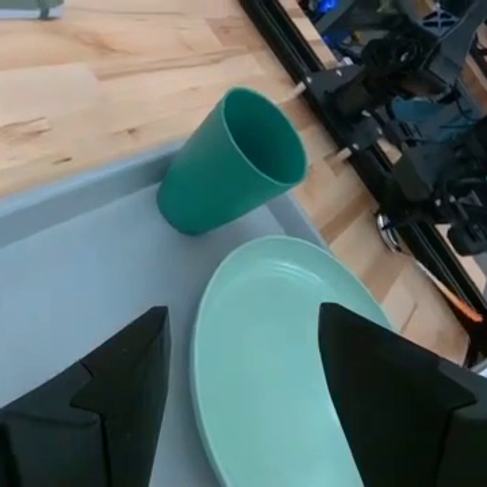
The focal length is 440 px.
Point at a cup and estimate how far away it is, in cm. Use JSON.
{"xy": [232, 160], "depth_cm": 29.1}
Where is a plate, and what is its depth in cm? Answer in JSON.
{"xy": [287, 359], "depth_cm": 36.1}
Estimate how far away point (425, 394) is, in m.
0.063
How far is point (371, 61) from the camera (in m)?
0.554
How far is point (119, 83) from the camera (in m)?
0.395
